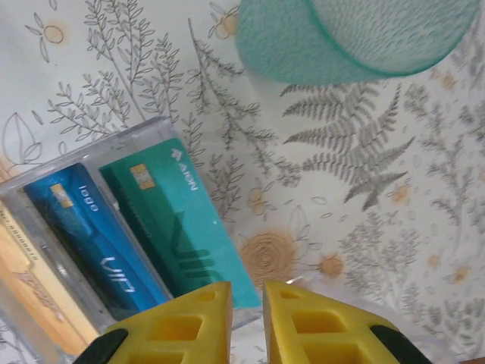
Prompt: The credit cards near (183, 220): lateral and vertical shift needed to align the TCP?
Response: 28 mm to the left / 2 mm up

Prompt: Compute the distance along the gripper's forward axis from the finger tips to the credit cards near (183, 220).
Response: about 40 mm

